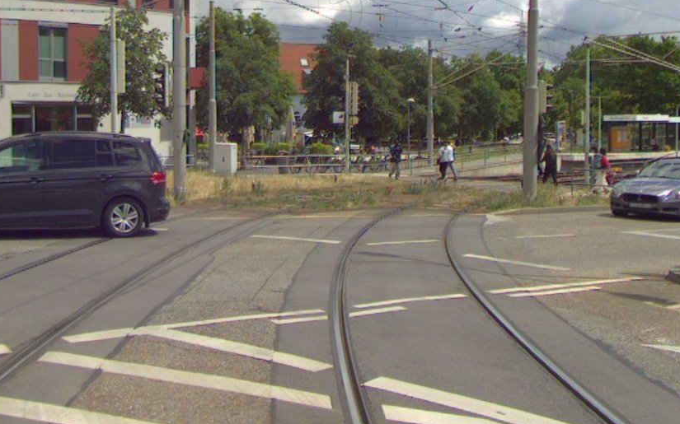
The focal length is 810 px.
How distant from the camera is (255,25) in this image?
77494mm

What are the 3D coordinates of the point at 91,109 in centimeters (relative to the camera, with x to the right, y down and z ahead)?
(-1242, -489, 3910)

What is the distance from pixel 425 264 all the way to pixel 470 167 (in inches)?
1358

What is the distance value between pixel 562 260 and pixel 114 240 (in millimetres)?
6528

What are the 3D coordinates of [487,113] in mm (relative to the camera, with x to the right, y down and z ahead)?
(11078, -7427, 64356)

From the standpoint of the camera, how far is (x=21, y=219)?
1178 centimetres

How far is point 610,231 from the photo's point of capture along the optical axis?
652 inches

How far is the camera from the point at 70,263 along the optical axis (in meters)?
9.71

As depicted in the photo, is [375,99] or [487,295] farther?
[375,99]

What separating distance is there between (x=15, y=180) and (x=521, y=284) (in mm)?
7313

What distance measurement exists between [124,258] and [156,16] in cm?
3616

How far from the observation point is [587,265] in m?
11.8

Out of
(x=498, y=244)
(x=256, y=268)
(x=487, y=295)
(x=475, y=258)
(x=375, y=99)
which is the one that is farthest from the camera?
(x=375, y=99)

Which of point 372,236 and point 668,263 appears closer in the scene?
point 668,263

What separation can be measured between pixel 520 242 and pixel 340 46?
38887 mm

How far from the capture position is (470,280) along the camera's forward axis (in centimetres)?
969

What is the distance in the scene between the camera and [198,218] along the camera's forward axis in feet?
52.5

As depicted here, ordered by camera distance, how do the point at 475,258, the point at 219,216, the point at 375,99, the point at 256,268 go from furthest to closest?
the point at 375,99, the point at 219,216, the point at 475,258, the point at 256,268

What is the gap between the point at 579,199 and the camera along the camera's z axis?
24121mm

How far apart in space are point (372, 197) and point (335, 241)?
10661mm

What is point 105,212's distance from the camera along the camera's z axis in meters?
12.3

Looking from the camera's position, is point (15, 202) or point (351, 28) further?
point (351, 28)

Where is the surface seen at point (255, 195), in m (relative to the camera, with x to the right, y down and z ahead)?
(-2.42, -0.45, 22.87)
